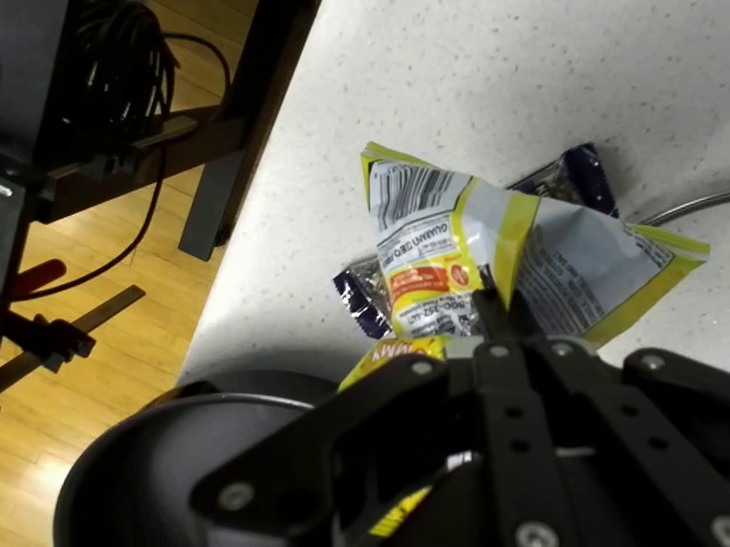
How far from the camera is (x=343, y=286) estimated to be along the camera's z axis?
1.100ft

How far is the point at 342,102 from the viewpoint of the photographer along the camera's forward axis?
308 millimetres

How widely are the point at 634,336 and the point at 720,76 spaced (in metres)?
0.152

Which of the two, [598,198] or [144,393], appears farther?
[144,393]

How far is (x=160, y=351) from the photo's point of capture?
4.701 ft

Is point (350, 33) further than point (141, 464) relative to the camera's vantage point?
No

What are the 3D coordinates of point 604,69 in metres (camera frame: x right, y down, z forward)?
(0.125, -0.107, 0.282)

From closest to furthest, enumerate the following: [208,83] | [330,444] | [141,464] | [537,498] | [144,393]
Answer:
[537,498]
[330,444]
[141,464]
[208,83]
[144,393]

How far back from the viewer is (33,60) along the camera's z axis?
14.76 inches

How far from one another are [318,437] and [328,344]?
266 mm

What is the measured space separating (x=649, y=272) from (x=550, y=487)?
115 mm

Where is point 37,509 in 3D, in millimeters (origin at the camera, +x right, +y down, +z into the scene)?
(-958, 693, 1699)

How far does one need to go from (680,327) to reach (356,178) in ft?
0.703

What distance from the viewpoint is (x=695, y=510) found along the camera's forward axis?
7.0cm

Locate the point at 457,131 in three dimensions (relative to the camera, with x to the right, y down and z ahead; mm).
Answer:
(51, -79, 304)

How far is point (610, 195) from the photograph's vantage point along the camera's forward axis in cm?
28.9

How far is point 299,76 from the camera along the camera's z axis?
12.09 inches

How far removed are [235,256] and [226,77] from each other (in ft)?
2.743

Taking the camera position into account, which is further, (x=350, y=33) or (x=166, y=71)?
(x=166, y=71)

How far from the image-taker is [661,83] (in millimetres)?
280

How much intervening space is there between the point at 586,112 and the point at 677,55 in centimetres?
5.1

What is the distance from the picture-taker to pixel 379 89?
0.303 metres

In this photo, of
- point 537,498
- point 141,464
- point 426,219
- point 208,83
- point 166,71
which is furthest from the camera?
point 208,83
